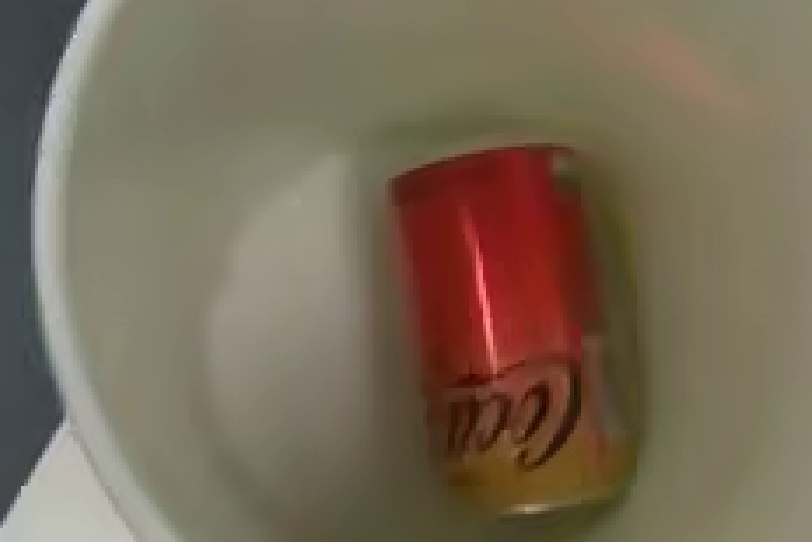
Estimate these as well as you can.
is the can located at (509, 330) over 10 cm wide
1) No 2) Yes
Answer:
1
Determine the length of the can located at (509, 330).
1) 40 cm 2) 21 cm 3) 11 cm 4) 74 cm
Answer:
3
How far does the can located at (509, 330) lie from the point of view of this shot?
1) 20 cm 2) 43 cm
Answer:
2
